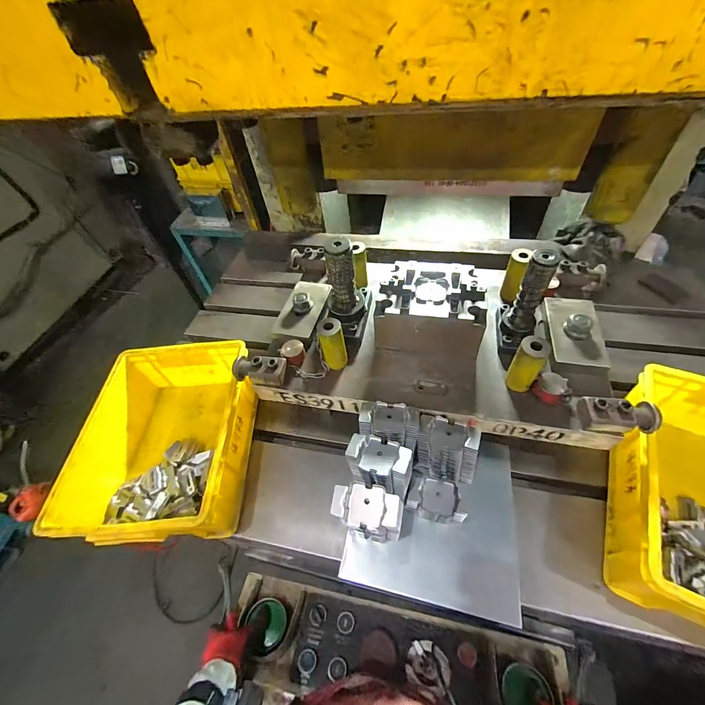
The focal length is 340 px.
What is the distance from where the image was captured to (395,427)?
52.6cm

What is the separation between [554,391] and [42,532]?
78.3 centimetres

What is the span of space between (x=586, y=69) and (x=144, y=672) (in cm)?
201.6

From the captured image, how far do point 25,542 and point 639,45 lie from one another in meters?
2.39

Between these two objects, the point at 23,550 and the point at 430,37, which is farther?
the point at 23,550

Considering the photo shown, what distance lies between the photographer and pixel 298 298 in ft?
2.18

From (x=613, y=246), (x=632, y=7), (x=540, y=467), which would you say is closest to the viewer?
(x=632, y=7)

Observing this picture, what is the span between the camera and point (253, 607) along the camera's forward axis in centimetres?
60.2

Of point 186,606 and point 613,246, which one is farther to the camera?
point 186,606

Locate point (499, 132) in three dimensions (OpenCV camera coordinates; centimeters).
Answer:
(13.1, -19.6, 29.5)

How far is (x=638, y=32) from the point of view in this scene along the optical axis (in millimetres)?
106

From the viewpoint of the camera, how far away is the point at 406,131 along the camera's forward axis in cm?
31.6

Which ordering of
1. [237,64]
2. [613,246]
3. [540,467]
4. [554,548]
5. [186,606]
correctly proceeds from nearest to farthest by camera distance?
[237,64], [554,548], [540,467], [613,246], [186,606]

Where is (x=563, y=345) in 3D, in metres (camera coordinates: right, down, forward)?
(0.356, -0.012, 0.562)

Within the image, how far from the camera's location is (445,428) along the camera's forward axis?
1.716 ft

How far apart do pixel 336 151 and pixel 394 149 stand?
2.27 inches

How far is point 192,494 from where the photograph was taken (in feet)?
1.95

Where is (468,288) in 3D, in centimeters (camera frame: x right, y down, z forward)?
(19.1, -10.5, 55.0)

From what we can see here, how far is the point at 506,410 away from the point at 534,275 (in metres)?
0.21

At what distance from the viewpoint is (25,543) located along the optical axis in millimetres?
1582

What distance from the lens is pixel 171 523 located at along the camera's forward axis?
488 millimetres

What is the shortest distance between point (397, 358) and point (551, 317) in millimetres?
287

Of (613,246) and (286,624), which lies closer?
(286,624)
